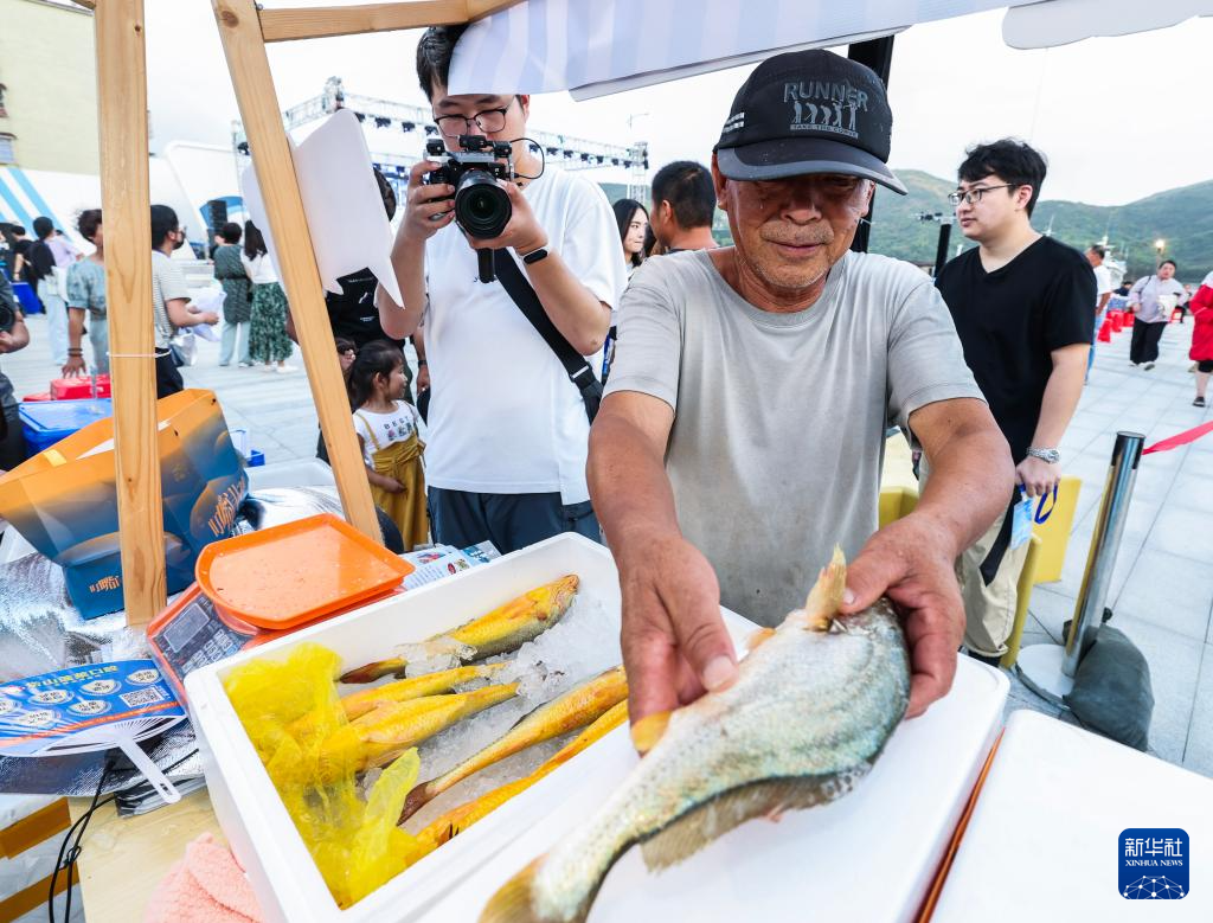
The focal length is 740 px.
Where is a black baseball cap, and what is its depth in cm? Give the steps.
Position in the image: (808, 121)
Edge pixels: (725, 123), (891, 119)
Size in pixels = sqrt((891 - 725)**2 + (123 - 119)**2) = 166 px
Real size ~ 18.4 cm
Depth = focal length * real size / size in pixels = 740 * 18.4 / 166 = 82.0 cm
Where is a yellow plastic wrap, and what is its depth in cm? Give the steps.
Position in the image: (299, 780)
Edge pixels: (264, 661), (384, 882)
Size in pixels = sqrt((384 - 264)**2 + (882 - 661)**2) = 251 px
Real size ~ 22.7 cm
Depth = focal length * real size / size in pixels = 740 * 22.7 / 251 = 66.9 cm
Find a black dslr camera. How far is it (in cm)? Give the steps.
Position in the image: (475, 183)
Edge pixels: (460, 135), (494, 237)
Size in pixels = sqrt((494 - 460)**2 + (237 - 135)**2) = 108 px
Real size ~ 15.3 cm
Depth = focal length * real size / size in pixels = 740 * 15.3 / 108 = 104.8 cm
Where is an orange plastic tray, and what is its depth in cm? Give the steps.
Position in the image: (296, 571)
Edge pixels: (199, 581), (410, 564)
Size in pixels = sqrt((410 - 199)**2 + (581 - 564)**2) = 212 px
Real size ~ 25.6 cm
Depth = focal length * real size / size in pixels = 740 * 25.6 / 212 = 89.4 cm
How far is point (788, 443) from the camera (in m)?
0.978
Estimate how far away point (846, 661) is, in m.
0.556
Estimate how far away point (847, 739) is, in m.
0.529
